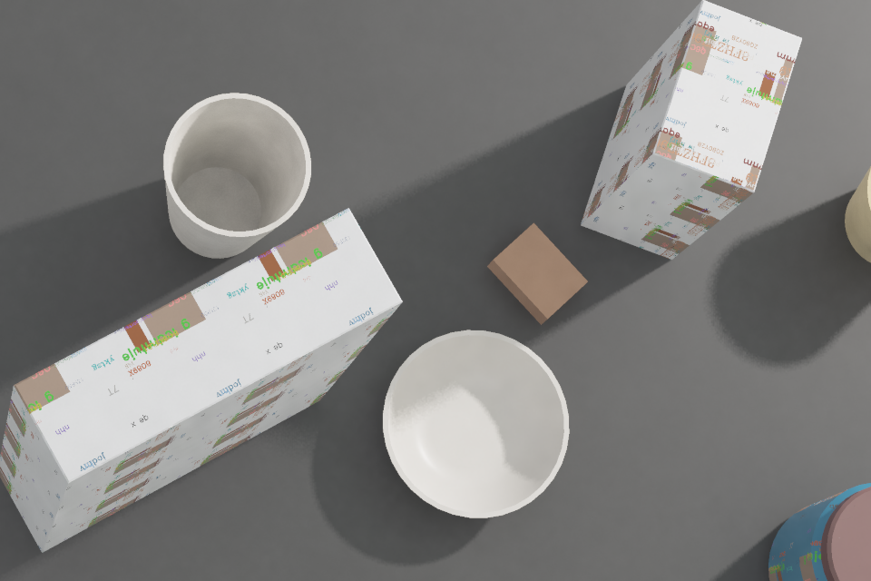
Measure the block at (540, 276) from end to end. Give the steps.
Actual size ≈ 4.7 cm
Edge pixels: (510, 244), (564, 302)
Apparent size = sqrt((564 - 510)^2 + (302 - 244)^2) = 79 px
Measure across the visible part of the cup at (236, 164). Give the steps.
Actual size ≈ 9.0 cm
Edge pixels: (229, 94), (246, 249)
Apparent size = sqrt((246 - 229)^2 + (249 - 94)^2) = 156 px
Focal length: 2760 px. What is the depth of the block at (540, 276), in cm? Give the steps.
Depth = focal length * actual size / apparent size = 2760 * 4.7 / 79 = 164.2 cm
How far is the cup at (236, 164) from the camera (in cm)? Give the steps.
Depth = focal length * actual size / apparent size = 2760 * 9.0 / 156 = 159.2 cm
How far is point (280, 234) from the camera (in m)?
1.635
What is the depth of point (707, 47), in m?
1.521
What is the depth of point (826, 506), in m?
1.570
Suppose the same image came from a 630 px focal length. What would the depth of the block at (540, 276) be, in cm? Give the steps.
Depth = focal length * actual size / apparent size = 630 * 4.7 / 79 = 37.5 cm
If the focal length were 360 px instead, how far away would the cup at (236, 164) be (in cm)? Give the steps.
Depth = focal length * actual size / apparent size = 360 * 9.0 / 156 = 20.8 cm
